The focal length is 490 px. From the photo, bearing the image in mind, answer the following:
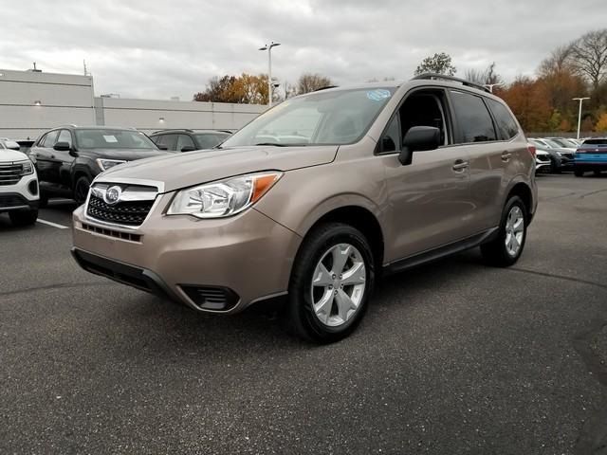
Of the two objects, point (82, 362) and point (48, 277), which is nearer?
point (82, 362)

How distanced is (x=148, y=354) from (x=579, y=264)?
4.57 meters

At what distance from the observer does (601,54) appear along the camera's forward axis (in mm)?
60656

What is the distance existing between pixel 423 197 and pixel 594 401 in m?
1.74

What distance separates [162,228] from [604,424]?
241 centimetres

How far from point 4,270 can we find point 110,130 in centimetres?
471

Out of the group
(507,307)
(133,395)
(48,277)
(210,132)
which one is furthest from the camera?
(210,132)

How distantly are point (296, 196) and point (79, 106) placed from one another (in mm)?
30373

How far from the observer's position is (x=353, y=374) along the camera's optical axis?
111 inches

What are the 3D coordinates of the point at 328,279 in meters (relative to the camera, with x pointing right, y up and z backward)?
(0.16, -0.32, -3.07)

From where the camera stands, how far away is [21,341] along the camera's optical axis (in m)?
3.25

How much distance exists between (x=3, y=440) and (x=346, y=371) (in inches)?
68.4

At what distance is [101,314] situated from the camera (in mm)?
3758

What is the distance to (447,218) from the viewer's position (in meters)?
4.04

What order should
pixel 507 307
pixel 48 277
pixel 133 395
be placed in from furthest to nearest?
pixel 48 277, pixel 507 307, pixel 133 395

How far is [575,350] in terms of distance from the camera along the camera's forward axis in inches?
124

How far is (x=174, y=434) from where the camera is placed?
89.0 inches

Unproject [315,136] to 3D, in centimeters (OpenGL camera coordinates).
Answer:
(9, 67, -363)

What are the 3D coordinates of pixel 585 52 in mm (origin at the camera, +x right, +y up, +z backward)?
(35524, 22031, -61562)

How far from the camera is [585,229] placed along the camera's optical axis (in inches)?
297

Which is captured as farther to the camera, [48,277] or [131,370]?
[48,277]

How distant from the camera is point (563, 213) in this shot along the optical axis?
9398 mm

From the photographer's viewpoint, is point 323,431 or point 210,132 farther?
point 210,132
